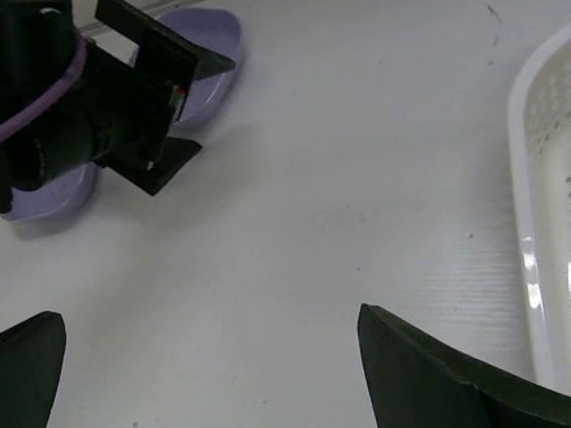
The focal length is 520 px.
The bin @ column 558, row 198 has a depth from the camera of 35.6cm.
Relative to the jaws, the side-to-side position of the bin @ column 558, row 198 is 23.7cm to the right.
